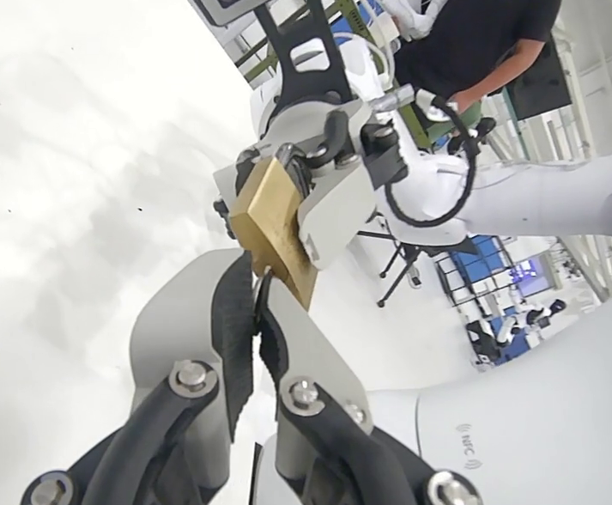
Estimate the camera's range to the surface at 56,234.
Answer: 0.227 meters
the depth at the brass padlock located at 272,222?
Answer: 0.129 meters
So how far away from us is the key located at 263,282 in this picture?
Answer: 0.128 meters
Work out which of the surface at 1,74 and the surface at 99,107 is closer to the camera.
Answer: The surface at 1,74
As seen in the photo, which lies farther from the camera: the surface at 313,463 or the surface at 87,352?
Answer: The surface at 87,352
I'd like the distance from the camera to the surface at 570,460.
Answer: 0.301 meters
